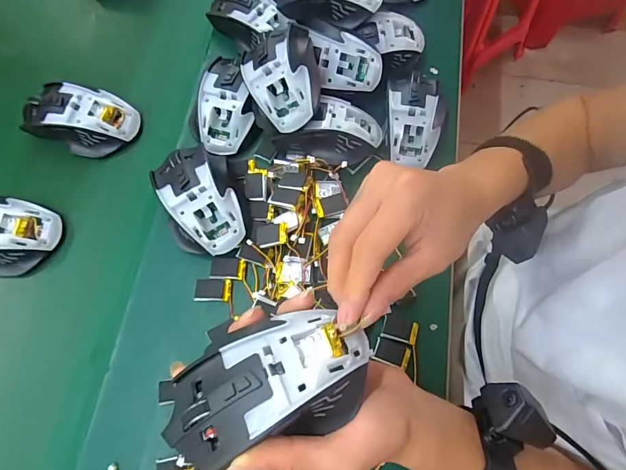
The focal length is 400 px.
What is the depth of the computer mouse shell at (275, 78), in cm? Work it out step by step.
Endpoints: (280, 26), (280, 133)
Actual size: about 10.4 cm
Apparent size = 133 - 26 = 107 px
Distance from the camera = focal length * actual size / apparent size = 400 * 10.4 / 107 = 38.9 cm
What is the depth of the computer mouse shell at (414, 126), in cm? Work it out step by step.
Endpoints: (417, 71), (417, 167)
Actual size: about 10.1 cm
Apparent size = 167 - 71 = 96 px
Distance from the camera = focal length * actual size / apparent size = 400 * 10.1 / 96 = 42.1 cm
